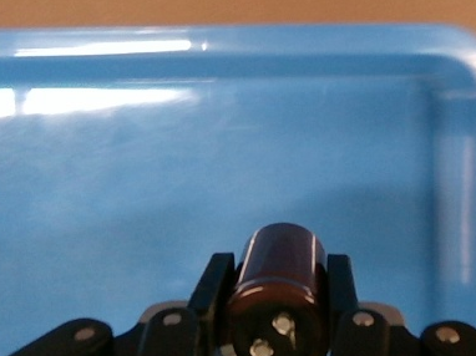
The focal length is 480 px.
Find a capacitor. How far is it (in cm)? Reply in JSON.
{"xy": [276, 336], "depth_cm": 12.0}
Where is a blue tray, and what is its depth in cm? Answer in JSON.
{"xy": [85, 162], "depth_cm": 25.1}
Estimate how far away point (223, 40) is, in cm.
21.9
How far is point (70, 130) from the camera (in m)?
0.249
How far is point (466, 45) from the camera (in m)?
0.229
